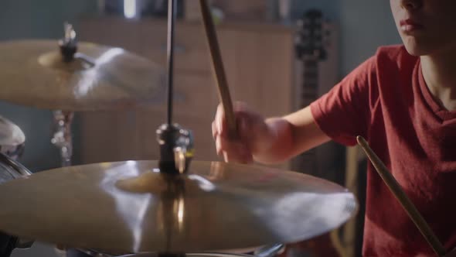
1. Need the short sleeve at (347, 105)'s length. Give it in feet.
approximately 0.7 feet
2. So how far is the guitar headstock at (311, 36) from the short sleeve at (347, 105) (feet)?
approximately 4.9 feet
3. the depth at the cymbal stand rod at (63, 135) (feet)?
approximately 9.5 feet
